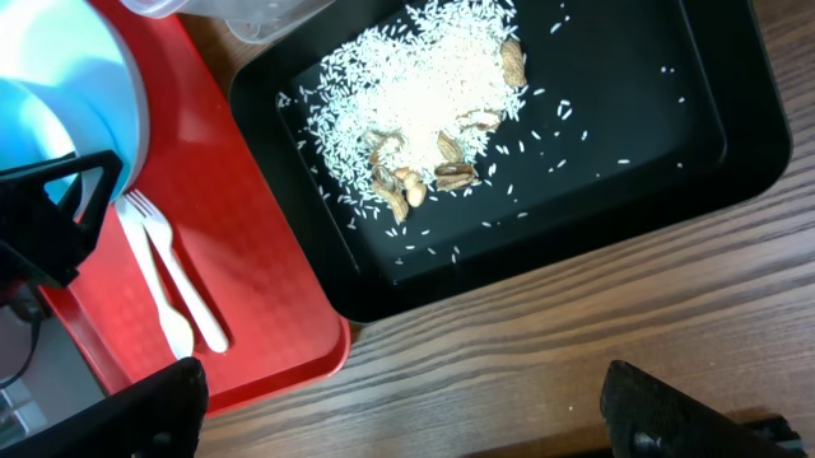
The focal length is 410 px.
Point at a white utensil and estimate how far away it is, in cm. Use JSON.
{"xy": [157, 224], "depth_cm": 35.1}
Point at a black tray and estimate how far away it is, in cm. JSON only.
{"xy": [706, 146], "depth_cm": 23.3}
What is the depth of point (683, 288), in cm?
26.0
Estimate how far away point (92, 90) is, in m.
0.318
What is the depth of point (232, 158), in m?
0.319
